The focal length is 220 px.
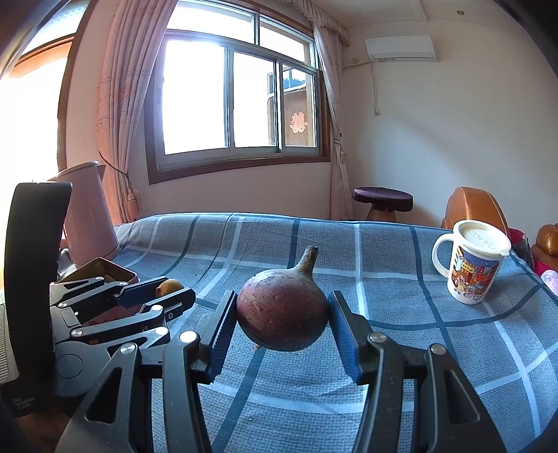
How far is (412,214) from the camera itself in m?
2.025

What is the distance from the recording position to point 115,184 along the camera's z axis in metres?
0.784

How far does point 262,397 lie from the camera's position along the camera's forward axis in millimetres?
142

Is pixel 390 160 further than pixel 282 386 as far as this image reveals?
Yes

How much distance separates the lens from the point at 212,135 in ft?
4.271

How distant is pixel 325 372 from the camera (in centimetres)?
16.3

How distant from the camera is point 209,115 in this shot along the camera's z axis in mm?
1234

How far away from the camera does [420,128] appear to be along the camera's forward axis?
163.9cm

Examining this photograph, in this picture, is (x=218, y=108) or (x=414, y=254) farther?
(x=218, y=108)

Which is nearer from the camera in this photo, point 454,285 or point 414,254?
point 454,285

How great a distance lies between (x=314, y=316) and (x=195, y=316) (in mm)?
189

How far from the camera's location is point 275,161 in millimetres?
1640

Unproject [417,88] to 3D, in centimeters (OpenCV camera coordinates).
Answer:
(142.3, -157.8, 146.2)

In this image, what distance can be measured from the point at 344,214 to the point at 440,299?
2.191 meters

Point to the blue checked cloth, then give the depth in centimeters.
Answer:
(401, 331), 19.4 centimeters

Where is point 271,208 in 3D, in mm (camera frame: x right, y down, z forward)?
(-78, -258, 1744)

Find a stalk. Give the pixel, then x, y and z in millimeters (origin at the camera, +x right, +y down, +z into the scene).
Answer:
[307,262], at (14, 12, 116)

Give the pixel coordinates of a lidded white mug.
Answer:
(471,261)

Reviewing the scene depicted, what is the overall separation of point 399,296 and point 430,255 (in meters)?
0.102

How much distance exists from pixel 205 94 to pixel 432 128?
6.874 feet
